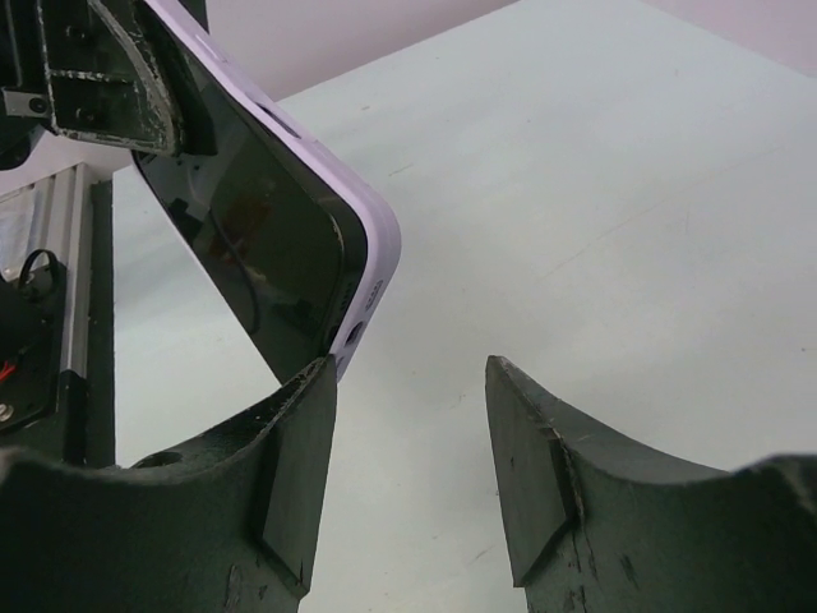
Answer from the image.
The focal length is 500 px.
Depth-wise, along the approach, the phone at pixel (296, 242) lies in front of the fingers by 0.011 meters.
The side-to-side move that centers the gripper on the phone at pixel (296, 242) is 0.028 meters left.
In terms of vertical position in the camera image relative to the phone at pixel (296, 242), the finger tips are further down.
